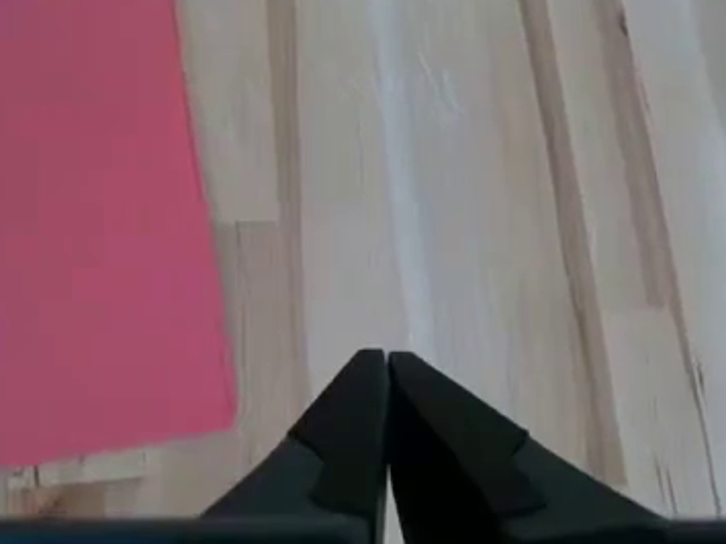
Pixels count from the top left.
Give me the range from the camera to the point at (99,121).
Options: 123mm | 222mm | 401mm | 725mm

222mm

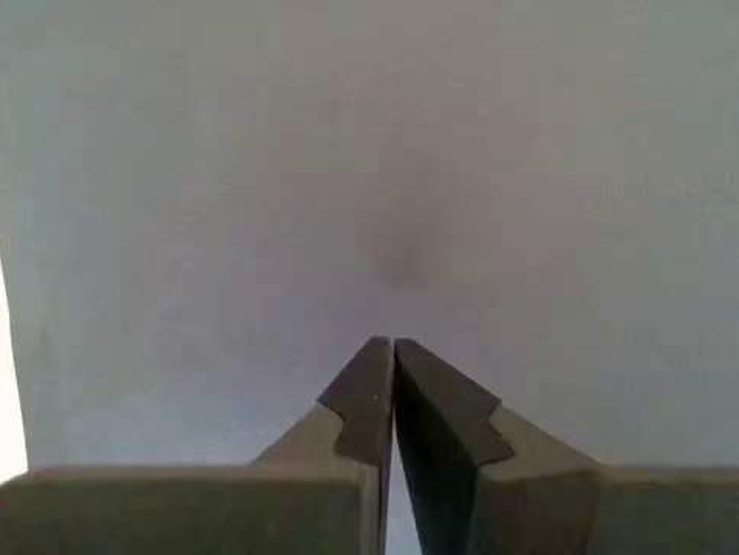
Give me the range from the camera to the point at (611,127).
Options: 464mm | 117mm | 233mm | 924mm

117mm

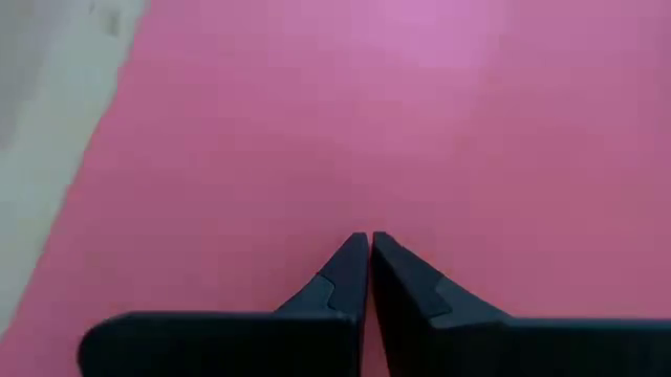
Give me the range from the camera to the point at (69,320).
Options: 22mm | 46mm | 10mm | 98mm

98mm

